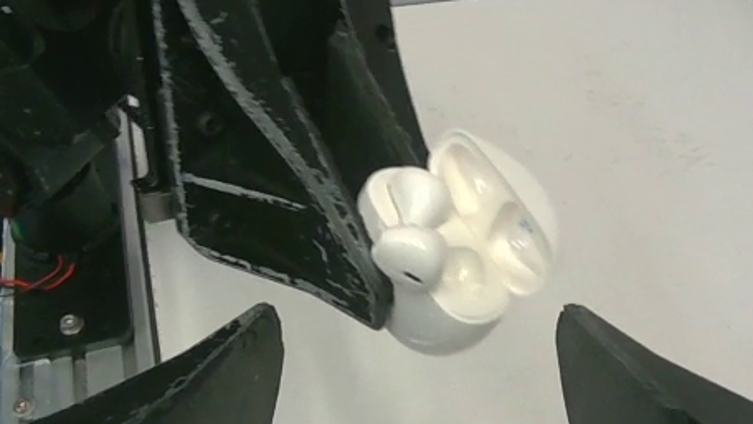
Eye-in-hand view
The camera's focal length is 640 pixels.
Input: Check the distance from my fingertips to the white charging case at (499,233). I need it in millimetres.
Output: 28mm
